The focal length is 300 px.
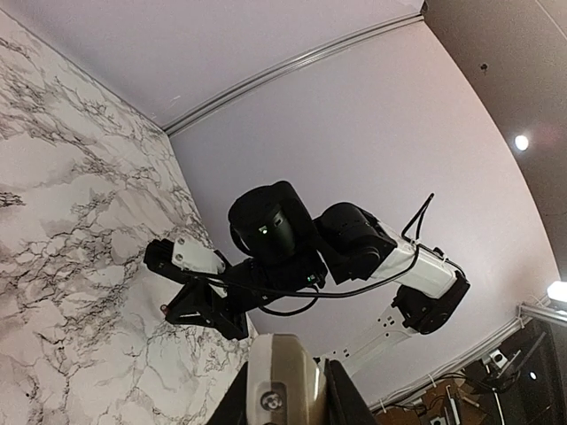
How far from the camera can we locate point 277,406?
61 mm

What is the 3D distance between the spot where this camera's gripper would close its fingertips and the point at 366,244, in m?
0.23

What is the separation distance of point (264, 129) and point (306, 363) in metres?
0.83

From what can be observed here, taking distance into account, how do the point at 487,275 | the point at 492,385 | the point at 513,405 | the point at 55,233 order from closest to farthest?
the point at 55,233, the point at 492,385, the point at 487,275, the point at 513,405

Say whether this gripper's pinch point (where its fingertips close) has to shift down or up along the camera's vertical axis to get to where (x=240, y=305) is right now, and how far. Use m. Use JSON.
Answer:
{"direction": "down", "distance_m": 0.045}

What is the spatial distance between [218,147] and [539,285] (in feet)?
3.59

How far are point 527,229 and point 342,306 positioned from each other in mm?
637

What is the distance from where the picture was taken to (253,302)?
32.4 centimetres

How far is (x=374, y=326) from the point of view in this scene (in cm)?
49.8

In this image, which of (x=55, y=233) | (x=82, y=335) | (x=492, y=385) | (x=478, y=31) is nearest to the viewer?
(x=82, y=335)

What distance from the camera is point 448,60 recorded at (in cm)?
81.0

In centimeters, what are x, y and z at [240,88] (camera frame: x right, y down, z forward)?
(-14.6, -39.0, 83.4)

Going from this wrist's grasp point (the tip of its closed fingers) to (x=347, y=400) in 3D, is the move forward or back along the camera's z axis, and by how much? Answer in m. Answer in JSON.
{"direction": "back", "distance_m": 0.027}

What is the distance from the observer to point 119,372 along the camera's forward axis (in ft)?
0.82

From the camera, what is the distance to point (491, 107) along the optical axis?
1.90 meters

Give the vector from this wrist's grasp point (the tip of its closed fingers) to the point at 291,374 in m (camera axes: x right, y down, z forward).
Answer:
(0.000, -0.015, -0.026)

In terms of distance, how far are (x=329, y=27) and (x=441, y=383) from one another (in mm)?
1086

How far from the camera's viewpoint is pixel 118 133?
0.50 meters

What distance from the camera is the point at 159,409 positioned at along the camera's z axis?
27.1 cm

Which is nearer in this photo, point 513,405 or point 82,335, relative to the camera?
point 82,335

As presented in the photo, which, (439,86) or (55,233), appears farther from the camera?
(439,86)

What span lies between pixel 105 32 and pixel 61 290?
484mm

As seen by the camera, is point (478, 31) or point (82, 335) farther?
point (478, 31)

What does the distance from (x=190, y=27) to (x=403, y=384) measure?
1.06 metres

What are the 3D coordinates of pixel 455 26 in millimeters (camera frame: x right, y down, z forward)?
(1328, -1535, 1787)

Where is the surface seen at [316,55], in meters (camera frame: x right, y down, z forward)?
(0.085, -0.506, 0.831)

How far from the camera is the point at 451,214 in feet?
2.51
